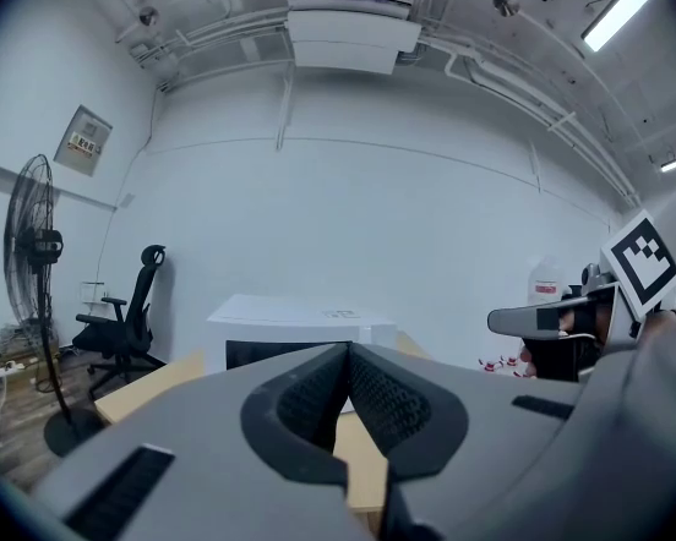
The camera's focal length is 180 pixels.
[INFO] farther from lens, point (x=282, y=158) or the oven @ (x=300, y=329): Point (x=282, y=158)
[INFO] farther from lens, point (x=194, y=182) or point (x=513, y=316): Point (x=194, y=182)
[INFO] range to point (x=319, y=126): 1.3 m
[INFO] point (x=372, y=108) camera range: 1.3 m
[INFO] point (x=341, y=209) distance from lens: 1.3 m
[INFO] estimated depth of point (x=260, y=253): 1.3 m
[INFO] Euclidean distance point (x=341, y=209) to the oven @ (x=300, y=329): 1.1 m
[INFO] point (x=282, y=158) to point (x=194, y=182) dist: 0.9 m
